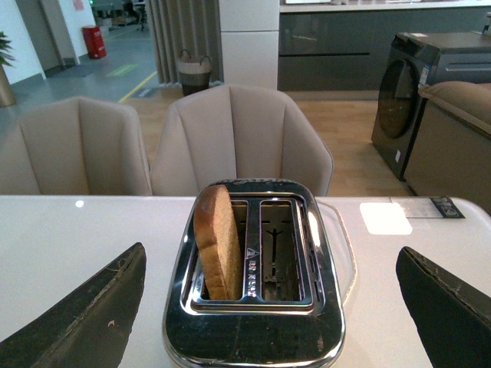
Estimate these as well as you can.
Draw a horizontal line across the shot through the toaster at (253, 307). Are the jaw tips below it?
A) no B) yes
A
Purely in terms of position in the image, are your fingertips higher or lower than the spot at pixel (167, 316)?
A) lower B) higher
B
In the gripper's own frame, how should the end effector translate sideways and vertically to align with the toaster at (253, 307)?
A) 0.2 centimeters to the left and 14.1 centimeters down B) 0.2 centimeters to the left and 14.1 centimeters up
A
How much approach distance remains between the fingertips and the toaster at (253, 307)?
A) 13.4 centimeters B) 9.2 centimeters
B
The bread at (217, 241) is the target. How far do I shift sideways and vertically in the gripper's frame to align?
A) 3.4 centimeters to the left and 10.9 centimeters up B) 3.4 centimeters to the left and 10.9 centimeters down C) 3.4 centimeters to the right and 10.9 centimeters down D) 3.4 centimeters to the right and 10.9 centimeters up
B
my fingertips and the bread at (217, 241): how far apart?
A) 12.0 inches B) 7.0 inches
B
